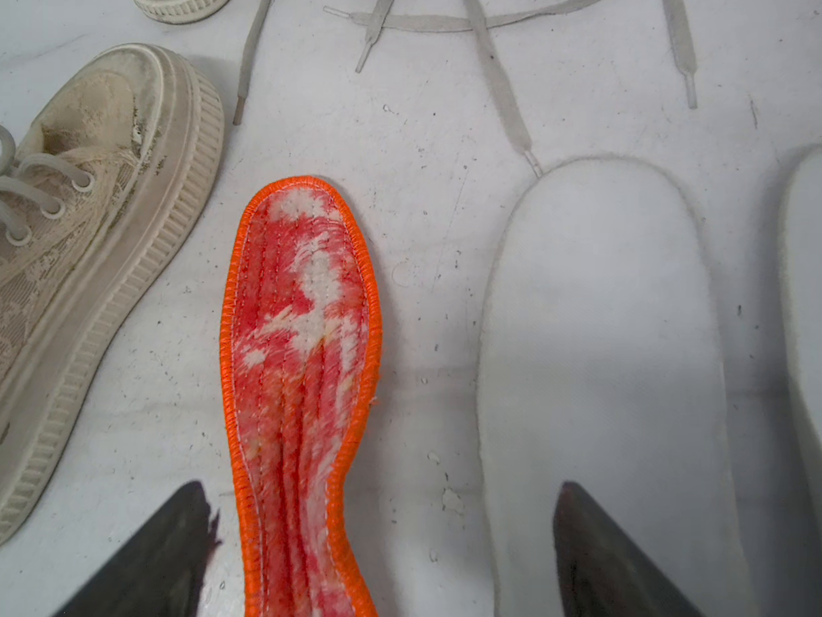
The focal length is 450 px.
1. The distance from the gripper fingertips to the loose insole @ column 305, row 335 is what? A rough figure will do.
approximately 11 centimeters
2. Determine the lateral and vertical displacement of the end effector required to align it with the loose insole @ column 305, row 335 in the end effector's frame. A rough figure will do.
left: 3 centimeters, down: 3 centimeters
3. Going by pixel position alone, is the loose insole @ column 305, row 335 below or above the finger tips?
above
